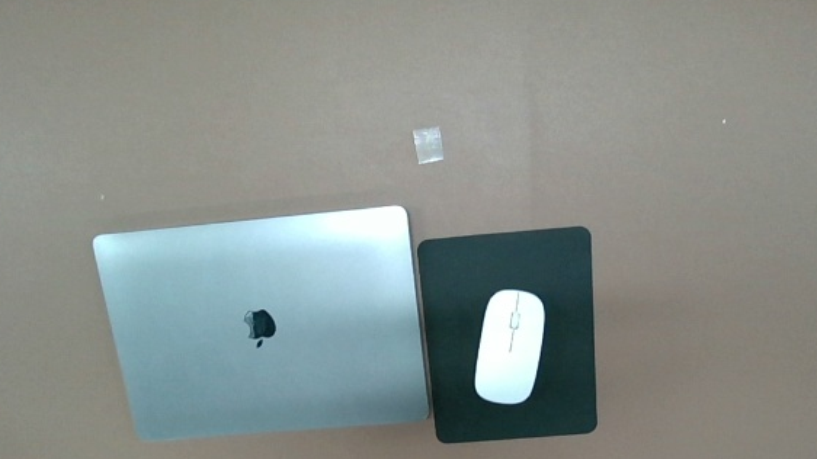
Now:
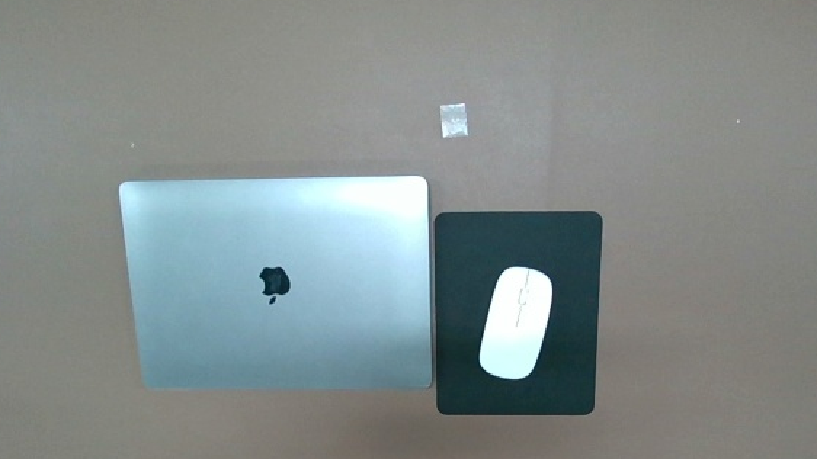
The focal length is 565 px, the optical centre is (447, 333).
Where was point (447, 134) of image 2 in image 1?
[422, 160]
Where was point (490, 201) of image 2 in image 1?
[473, 224]
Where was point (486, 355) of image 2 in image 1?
[481, 382]
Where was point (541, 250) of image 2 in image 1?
[529, 270]
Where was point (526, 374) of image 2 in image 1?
[525, 397]
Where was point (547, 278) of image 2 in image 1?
[538, 298]
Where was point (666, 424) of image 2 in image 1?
[673, 437]
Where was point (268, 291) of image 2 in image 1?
[254, 334]
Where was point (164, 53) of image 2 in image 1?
[125, 100]
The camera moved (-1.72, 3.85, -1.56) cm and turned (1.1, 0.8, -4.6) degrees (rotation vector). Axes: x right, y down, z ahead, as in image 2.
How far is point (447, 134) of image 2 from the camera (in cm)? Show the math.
In image 1: (422, 160)
Lens distortion: small
With the camera's turn undone = (422, 160) rotated by (-1.1, -0.8, 4.6) degrees = (428, 170)
Disparity in y = 170 - 134 = 36 px
Pixels from centre = 170 - 333 = -163 px
Depth = (focal length * move down - pixels from centre * move ahead) / disparity = (565 * 3.85 - (-163) * (-1.56)) / 36 = (2175.25 - 254.28) / 36 = 1920.97 / 36 = 53.4 cm
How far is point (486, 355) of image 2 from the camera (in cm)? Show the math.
In image 1: (481, 382)
Lens distortion: small
With the camera's turn undone = (481, 382) rotated by (-1.1, -0.8, 4.6) degrees = (469, 395)
Disparity in y = 395 - 355 = 40 px
Pixels from centre = 395 - 333 = 62 px
Depth = (focal length * move down - pixels from centre * move ahead) / disparity = (565 * 3.85 - 62 * (-1.56)) / 40 = (2175.25 - (-96.72)) / 40 = 2271.97 / 40 = 56.8 cm
